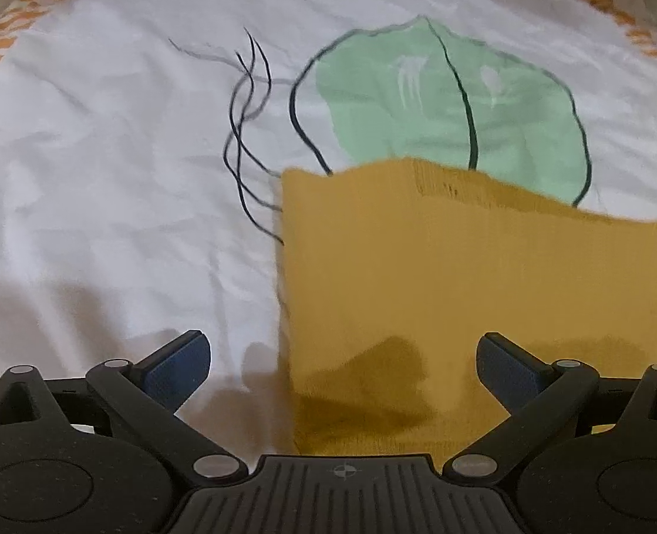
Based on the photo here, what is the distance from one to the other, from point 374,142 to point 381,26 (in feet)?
0.553

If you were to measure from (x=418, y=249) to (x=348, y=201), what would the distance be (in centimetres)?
4.3

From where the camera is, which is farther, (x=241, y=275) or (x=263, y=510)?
(x=241, y=275)

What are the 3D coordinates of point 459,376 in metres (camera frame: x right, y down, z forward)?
(0.051, 0.044, 0.165)

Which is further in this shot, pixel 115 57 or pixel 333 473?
pixel 115 57

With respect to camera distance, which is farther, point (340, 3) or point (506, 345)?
point (340, 3)

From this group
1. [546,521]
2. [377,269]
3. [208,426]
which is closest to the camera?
[546,521]

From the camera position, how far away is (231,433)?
0.144 meters

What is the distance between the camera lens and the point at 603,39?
437mm

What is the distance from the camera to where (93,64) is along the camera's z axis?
25.6 cm

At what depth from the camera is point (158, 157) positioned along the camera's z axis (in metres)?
0.216

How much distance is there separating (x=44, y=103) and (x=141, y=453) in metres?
0.264

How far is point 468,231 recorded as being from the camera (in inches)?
8.39

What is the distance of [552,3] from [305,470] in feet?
2.138

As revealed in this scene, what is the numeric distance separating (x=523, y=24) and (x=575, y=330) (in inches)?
15.07

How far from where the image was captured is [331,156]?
9.59 inches

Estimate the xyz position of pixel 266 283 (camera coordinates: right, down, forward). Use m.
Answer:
(-0.026, 0.007, 0.185)

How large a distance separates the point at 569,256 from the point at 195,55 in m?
0.277

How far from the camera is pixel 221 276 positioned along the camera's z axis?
0.598 feet

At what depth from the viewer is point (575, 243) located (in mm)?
214

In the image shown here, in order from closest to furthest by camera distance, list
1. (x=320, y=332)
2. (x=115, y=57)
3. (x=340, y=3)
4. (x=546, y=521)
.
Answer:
(x=546, y=521), (x=320, y=332), (x=115, y=57), (x=340, y=3)

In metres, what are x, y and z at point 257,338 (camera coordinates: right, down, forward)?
(-0.028, 0.028, 0.168)

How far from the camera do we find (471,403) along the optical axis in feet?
0.520
